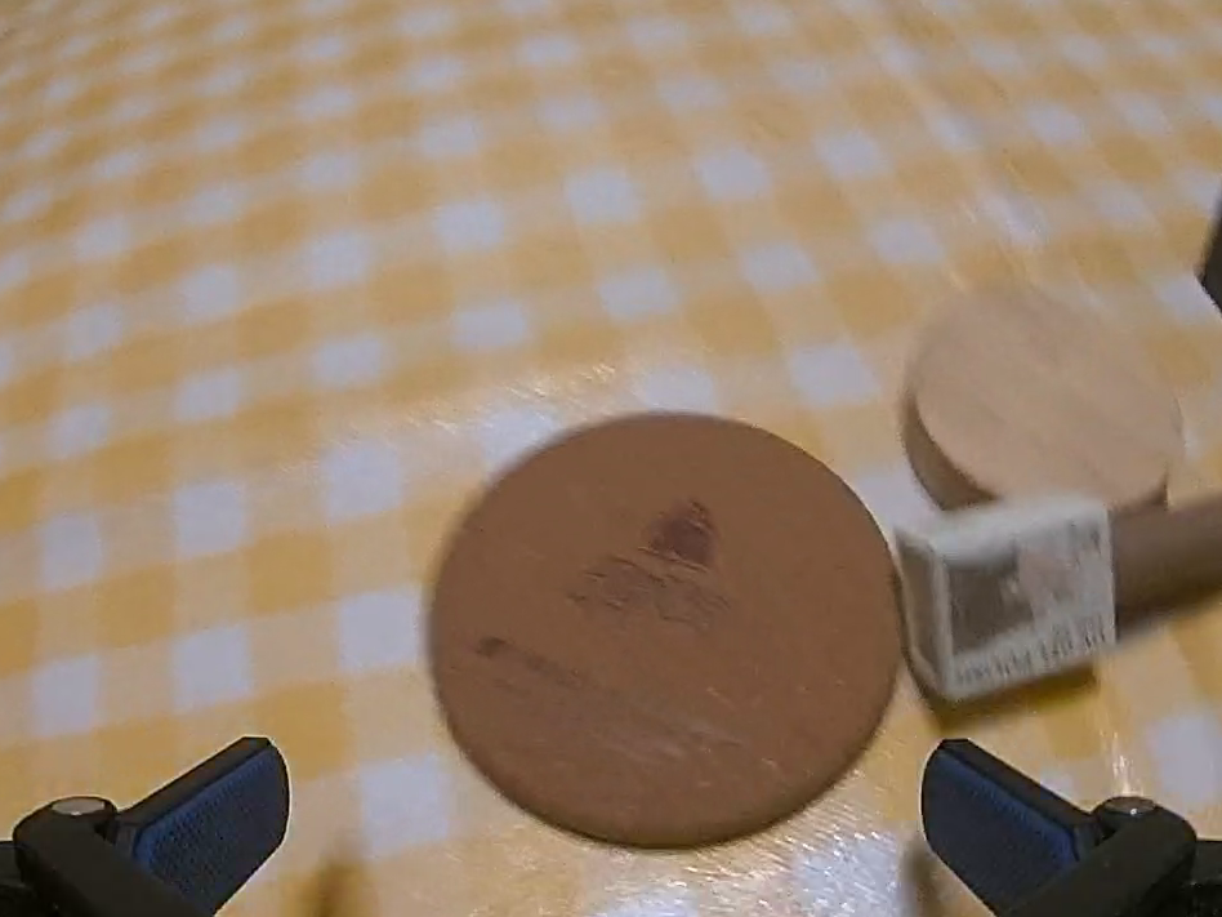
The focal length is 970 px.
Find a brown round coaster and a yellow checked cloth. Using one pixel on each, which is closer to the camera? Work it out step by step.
Brown round coaster: pixel (660, 621), depth ~ 18.8 cm
Yellow checked cloth: pixel (352, 167), depth ~ 27.8 cm
Compare the depths: 18.8 < 27.8
Closer: brown round coaster
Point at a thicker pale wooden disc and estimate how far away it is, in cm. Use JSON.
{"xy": [1033, 394], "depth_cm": 20.2}
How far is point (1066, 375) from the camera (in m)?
0.204
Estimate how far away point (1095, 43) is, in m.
0.294
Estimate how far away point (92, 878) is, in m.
0.078
